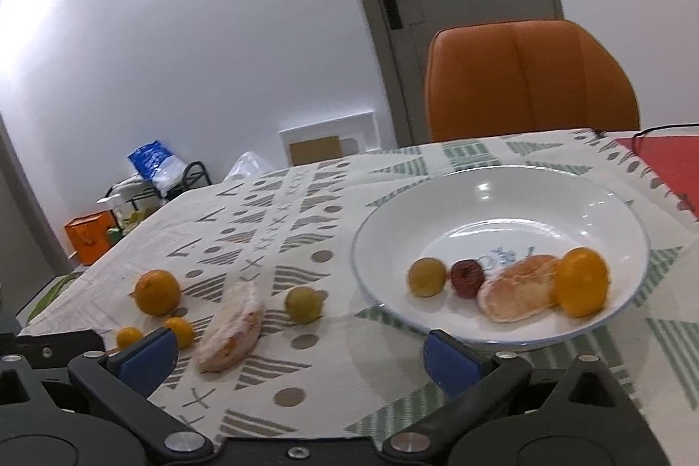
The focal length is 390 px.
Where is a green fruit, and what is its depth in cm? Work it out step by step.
Position in the image: (427, 277)
Edge pixels: (427, 257), (427, 298)
Size in the image = 298 − 257 = 41 px
Physical size ≈ 2.7 cm
Distance from the camera = focal length × physical size ÷ size in the image = 390 × 2.7 ÷ 41 = 25.7 cm
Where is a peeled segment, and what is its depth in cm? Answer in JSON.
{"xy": [517, 293], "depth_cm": 20.1}
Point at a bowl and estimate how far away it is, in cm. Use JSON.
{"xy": [391, 229], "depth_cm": 29.4}
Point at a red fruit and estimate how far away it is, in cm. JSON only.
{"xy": [466, 278], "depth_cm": 22.4}
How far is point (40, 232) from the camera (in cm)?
237.0
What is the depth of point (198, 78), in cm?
179.2
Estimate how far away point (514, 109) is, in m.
0.661
